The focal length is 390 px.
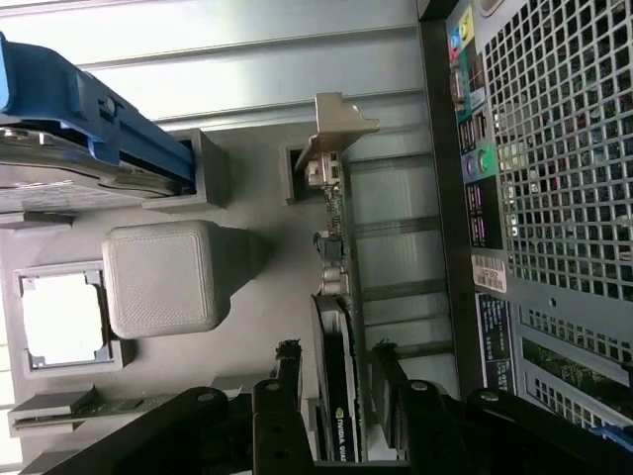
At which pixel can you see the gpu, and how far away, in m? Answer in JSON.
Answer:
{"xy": [334, 416], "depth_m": 0.167}

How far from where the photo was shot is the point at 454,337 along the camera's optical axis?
9.13 inches

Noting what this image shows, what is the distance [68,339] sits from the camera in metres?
0.22

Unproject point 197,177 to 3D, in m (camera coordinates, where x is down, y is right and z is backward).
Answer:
(-0.033, -0.060, -0.198)

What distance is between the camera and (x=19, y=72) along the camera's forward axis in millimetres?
79

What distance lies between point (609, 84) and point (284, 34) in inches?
7.25

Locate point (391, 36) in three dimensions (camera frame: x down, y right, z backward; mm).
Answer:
(-128, 47, -240)

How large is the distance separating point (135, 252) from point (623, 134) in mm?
141

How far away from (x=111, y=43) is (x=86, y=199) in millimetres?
123

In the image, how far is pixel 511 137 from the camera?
0.17m

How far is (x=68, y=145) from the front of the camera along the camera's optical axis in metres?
0.10

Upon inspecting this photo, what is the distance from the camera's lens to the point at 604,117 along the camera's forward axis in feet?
0.39

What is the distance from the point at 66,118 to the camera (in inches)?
3.56

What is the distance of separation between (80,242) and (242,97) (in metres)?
0.13

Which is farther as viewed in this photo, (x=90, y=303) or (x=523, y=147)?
(x=90, y=303)

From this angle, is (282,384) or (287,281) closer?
(282,384)

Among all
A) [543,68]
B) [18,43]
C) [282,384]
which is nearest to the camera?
[18,43]

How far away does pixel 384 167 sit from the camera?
243 mm
